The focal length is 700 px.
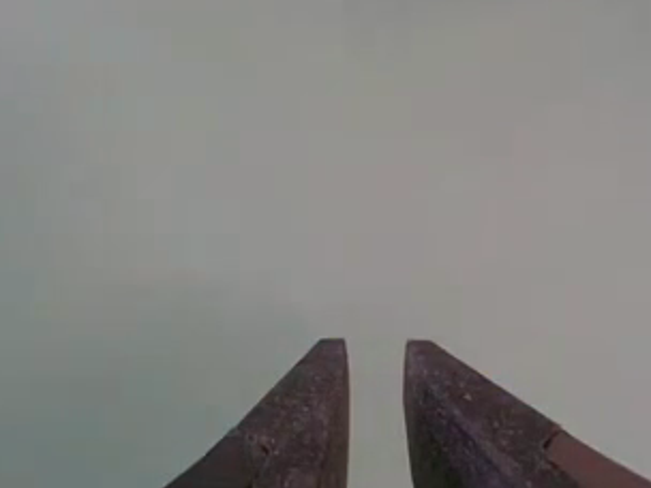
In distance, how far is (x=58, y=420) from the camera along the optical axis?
129mm

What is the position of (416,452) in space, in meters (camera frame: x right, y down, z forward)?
(0.012, 0.029, 0.095)

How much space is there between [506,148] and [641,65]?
0.058 m

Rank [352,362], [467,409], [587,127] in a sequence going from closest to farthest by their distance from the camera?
[467,409] < [352,362] < [587,127]

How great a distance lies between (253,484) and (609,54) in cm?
17.8

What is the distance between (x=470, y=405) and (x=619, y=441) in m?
0.129

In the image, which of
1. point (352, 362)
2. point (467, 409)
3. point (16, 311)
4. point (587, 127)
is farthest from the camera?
point (587, 127)

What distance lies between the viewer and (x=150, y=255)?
139mm

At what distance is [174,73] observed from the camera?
144 millimetres

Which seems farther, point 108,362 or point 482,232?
point 482,232

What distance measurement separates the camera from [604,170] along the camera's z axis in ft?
0.635

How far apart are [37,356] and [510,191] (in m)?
0.118

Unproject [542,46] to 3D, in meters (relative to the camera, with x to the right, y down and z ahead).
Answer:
(0.058, -0.053, 0.188)

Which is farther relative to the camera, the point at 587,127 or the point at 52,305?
the point at 587,127

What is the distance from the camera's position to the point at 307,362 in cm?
9.5

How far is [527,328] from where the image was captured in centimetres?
17.8

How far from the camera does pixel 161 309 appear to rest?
0.456 feet

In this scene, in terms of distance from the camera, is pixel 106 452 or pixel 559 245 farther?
pixel 559 245

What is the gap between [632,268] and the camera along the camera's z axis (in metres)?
0.195

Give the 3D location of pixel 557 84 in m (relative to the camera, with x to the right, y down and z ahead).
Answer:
(0.063, -0.043, 0.189)

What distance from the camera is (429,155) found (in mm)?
169

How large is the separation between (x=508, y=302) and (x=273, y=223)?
0.066 m

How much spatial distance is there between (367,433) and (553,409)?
0.179ft
